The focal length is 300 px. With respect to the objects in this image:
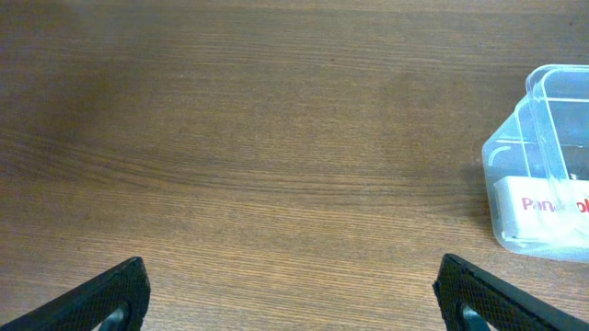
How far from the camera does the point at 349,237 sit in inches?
11.09

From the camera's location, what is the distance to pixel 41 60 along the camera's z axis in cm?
41.5

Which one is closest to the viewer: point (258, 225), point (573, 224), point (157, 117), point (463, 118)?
point (573, 224)

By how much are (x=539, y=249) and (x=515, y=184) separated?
0.061 meters

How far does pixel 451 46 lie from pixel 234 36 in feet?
0.933

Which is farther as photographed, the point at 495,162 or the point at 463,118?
the point at 463,118

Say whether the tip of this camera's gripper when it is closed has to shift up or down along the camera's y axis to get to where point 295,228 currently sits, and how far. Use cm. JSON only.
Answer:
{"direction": "down", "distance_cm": 2.6}

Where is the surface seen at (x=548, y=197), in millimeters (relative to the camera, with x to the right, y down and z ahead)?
(215, 26, 250)

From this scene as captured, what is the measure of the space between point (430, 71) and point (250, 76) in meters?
0.220

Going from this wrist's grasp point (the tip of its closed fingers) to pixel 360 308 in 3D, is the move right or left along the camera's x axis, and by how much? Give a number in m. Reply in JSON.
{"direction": "right", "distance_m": 0.057}

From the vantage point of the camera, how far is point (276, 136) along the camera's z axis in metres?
0.334

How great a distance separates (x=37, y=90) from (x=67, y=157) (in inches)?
5.08

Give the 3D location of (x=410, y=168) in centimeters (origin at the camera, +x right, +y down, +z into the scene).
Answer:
(11.9, 0.2, 30.7)

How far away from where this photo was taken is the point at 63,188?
32.5 centimetres

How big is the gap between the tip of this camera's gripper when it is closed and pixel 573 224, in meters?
0.189

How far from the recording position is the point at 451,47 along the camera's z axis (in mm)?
375

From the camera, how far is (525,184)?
0.257 meters

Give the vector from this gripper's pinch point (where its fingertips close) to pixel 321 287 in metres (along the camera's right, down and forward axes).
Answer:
(0.025, 0.074, 0.170)

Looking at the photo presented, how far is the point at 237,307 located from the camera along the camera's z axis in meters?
0.263

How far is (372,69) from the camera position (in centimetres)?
36.7

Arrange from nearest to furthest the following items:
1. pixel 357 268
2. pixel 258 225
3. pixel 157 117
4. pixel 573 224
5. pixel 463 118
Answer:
pixel 573 224 < pixel 357 268 < pixel 258 225 < pixel 463 118 < pixel 157 117

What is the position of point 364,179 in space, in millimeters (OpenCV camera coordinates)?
(71, 13, 305)

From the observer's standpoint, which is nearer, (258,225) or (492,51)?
(258,225)

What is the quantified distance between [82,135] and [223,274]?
24.5cm

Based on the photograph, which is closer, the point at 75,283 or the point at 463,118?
the point at 75,283

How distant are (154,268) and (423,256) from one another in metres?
0.251

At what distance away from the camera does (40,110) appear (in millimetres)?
375
